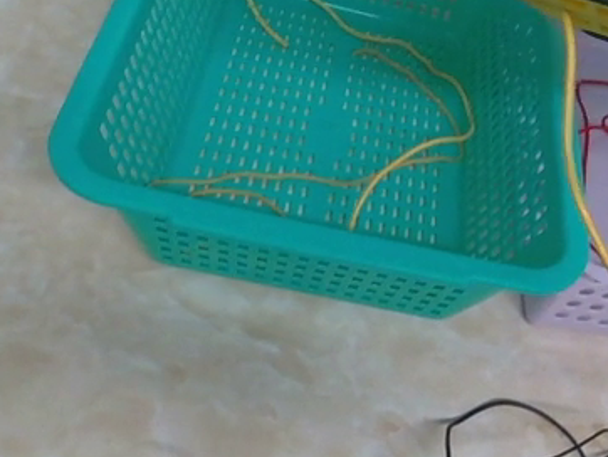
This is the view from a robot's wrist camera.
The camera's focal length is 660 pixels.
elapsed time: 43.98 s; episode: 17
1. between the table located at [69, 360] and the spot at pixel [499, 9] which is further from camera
the spot at pixel [499, 9]
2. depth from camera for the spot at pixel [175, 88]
43.7 cm
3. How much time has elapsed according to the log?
43.98 s
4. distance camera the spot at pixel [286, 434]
35.0 cm
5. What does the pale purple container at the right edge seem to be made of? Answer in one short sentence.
It seems to be made of plastic.
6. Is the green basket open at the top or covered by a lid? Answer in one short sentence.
The green basket is open at the top.
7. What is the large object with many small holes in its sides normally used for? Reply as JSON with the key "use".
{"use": "holding and storing items"}
